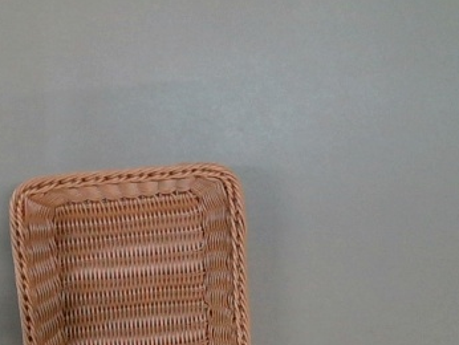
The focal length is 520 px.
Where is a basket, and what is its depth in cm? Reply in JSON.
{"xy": [129, 258], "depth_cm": 60.0}
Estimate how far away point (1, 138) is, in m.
0.584
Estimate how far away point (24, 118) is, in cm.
58.2
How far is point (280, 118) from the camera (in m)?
0.593
